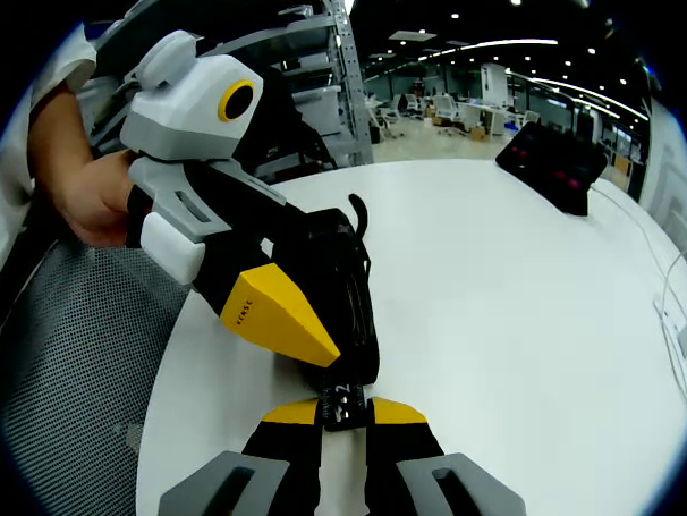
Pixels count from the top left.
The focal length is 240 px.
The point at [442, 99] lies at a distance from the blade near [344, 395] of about four hundred fifty-seven centimetres.
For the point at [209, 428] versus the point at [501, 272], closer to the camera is the point at [209, 428].
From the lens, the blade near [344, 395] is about eleven centimetres away.
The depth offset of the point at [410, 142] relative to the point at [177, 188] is two hundred ninety-eight centimetres.
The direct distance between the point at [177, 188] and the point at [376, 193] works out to twenty-eight centimetres.
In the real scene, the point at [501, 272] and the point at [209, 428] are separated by twenty-seven centimetres, point to point.
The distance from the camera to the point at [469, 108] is two hundred ninety-one centimetres.
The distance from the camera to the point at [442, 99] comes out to three hundred twenty-four centimetres.
